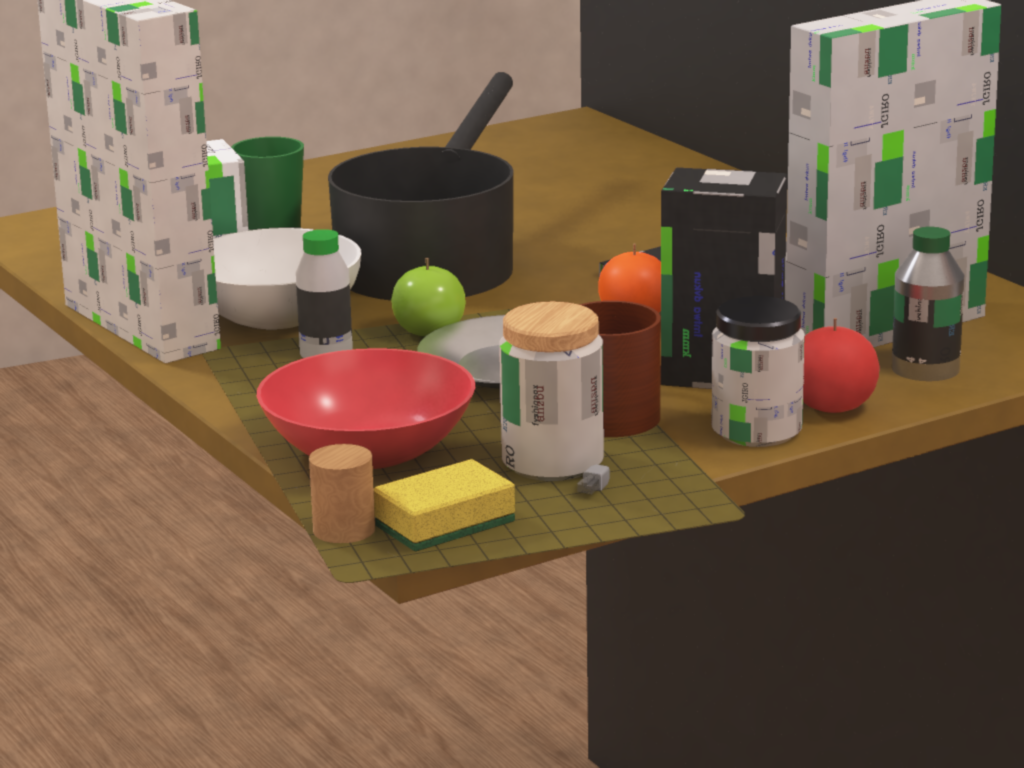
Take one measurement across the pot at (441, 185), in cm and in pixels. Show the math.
Actual size ~ 16.6 cm
Edges: (329, 187), (513, 185)
Size in pixels = sqrt((513 - 329)**2 + (187 - 185)**2) = 184 px
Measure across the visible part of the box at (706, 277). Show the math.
Actual size ~ 9.9 cm
Edges: (661, 277), (784, 277)
Size in pixels = 784 - 661 = 123 px
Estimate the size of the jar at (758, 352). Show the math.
Actual size ~ 11.7 cm
Edges: (758, 296), (758, 446)
Size in pixels = 446 - 296 = 150 px
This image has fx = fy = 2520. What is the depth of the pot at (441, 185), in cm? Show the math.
Distance = focal length * actual size / size in pixels = 2520 * 16.6 / 184 = 227.3 cm
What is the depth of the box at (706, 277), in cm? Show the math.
Distance = focal length * actual size / size in pixels = 2520 * 9.9 / 123 = 202.8 cm
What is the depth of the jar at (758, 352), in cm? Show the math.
Distance = focal length * actual size / size in pixels = 2520 * 11.7 / 150 = 196.6 cm
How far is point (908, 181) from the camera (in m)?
2.096
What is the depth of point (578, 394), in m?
1.864
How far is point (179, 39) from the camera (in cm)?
204.7
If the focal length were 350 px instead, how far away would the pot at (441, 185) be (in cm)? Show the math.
Distance = focal length * actual size / size in pixels = 350 * 16.6 / 184 = 31.6 cm
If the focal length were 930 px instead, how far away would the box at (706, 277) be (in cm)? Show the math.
Distance = focal length * actual size / size in pixels = 930 * 9.9 / 123 = 74.9 cm
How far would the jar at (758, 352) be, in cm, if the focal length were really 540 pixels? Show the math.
Distance = focal length * actual size / size in pixels = 540 * 11.7 / 150 = 42.1 cm
